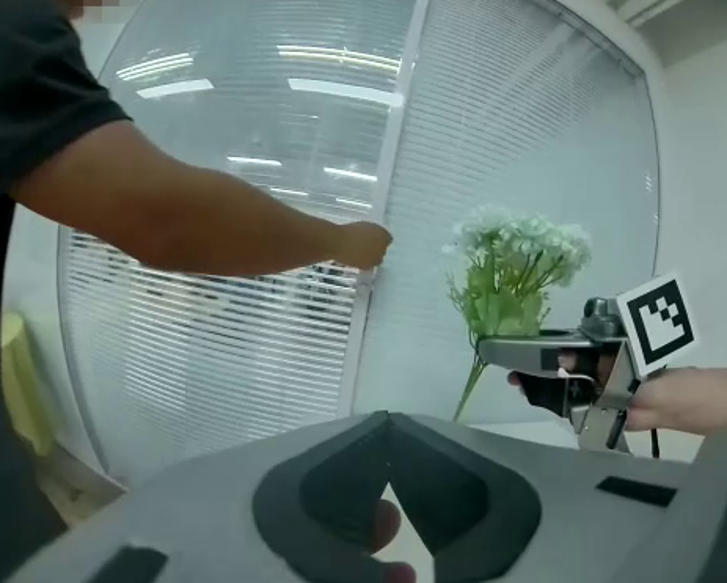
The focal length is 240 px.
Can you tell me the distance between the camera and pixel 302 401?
0.58m

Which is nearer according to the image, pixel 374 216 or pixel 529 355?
pixel 529 355

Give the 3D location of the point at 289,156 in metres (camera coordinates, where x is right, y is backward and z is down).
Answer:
(-0.173, -0.497, -0.309)

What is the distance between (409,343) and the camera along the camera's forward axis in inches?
22.38

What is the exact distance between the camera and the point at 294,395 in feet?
1.89

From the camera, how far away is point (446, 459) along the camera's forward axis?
64 millimetres

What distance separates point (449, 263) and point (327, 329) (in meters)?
0.33

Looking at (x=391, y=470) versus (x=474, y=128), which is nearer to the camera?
(x=391, y=470)

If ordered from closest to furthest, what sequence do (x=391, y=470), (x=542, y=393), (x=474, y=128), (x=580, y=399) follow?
(x=391, y=470) < (x=580, y=399) < (x=542, y=393) < (x=474, y=128)

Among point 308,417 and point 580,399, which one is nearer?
point 580,399

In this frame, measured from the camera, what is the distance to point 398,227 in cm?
53.1

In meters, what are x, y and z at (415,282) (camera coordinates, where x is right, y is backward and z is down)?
(0.122, -0.549, -0.023)

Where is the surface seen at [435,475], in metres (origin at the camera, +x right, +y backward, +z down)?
(0.024, -0.069, 0.065)

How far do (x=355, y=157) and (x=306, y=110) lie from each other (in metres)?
0.17

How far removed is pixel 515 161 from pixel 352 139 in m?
0.43

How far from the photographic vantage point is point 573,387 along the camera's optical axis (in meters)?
0.17

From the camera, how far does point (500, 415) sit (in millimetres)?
602

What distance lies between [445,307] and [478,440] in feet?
1.69

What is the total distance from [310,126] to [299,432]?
60.4cm

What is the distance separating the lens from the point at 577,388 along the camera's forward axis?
0.535 ft

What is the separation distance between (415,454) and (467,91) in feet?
2.49

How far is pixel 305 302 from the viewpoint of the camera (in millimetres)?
544

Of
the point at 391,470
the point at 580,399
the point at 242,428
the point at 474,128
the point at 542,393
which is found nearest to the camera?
the point at 391,470
